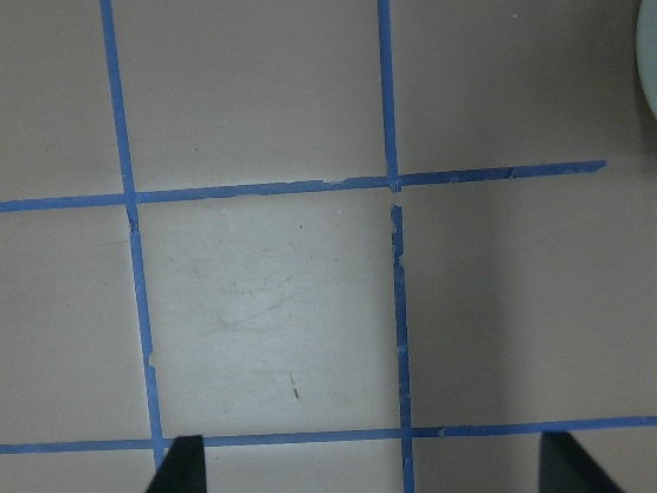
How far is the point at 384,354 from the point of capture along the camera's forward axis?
0.51 metres

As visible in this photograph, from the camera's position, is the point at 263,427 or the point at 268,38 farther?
the point at 263,427

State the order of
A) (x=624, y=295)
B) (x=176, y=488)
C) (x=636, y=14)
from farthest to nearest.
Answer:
(x=624, y=295) > (x=636, y=14) > (x=176, y=488)

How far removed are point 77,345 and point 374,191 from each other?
312 mm

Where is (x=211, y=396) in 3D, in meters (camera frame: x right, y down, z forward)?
(-0.111, 0.141, 0.517)

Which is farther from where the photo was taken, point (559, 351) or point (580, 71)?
point (559, 351)

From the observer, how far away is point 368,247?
49.1 centimetres

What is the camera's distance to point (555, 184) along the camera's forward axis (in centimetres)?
47.9

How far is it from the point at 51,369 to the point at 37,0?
13.04 inches

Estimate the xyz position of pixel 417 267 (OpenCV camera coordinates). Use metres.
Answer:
(0.080, 0.019, 0.493)

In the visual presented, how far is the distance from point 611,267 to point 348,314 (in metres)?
0.24

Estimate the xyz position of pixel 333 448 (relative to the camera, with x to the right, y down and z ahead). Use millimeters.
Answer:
(4, 192, 520)

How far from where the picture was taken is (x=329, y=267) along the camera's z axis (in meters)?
0.49

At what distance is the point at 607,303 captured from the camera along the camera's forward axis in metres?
0.49

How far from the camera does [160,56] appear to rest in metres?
0.47

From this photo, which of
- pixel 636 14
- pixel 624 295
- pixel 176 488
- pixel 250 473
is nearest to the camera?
pixel 176 488

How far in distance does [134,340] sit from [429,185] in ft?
1.00

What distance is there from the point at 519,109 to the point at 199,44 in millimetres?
279

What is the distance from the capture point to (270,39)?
469 mm

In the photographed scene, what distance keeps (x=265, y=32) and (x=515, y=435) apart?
42.7cm

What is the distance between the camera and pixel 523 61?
465 mm

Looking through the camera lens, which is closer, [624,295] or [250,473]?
[624,295]

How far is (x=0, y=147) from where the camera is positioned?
1.605 ft
